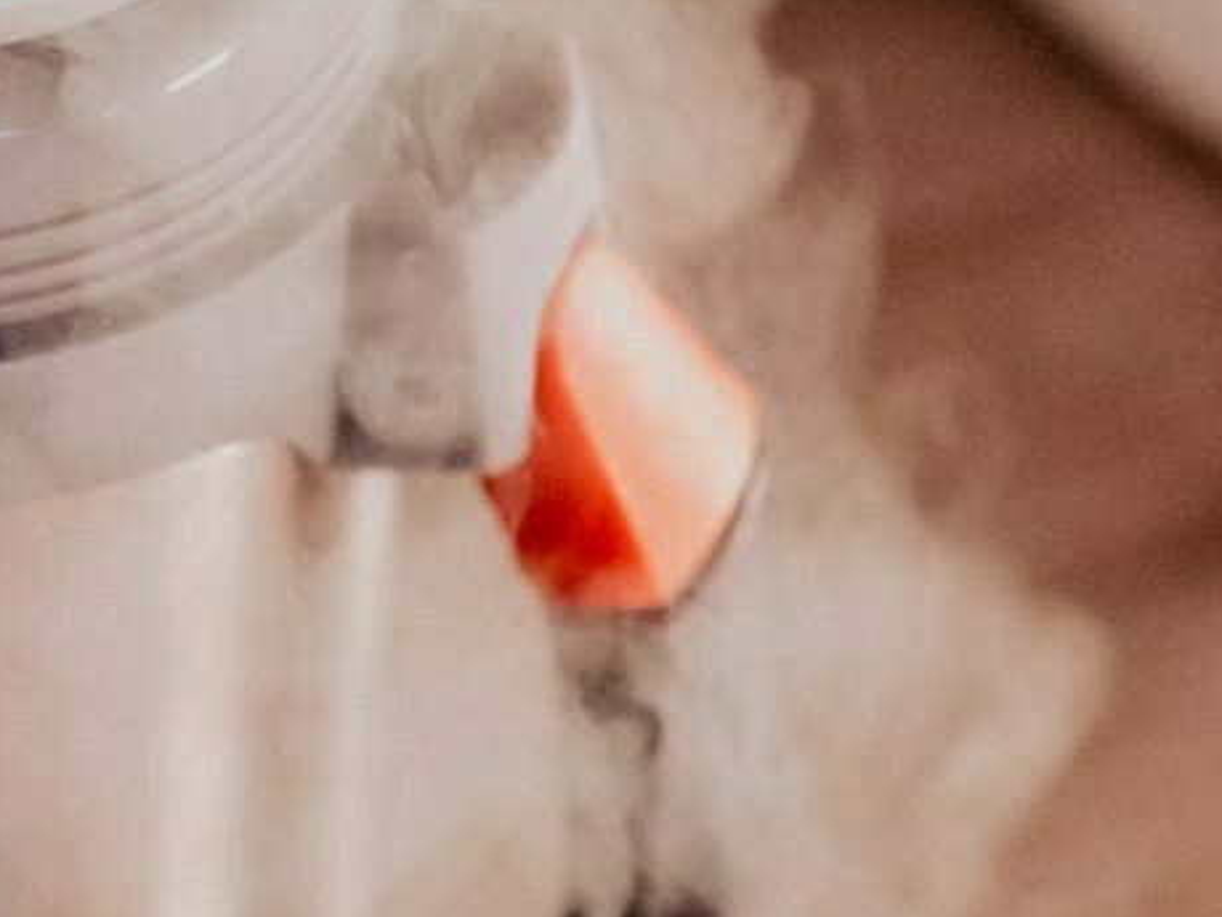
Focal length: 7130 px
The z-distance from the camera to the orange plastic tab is 78.4 cm.
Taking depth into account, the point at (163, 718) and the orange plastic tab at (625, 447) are 5.9 cm apart.
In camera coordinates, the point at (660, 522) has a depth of 78.9 cm.
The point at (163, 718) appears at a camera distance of 78.5 cm.
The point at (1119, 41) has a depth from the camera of 103.1 cm.
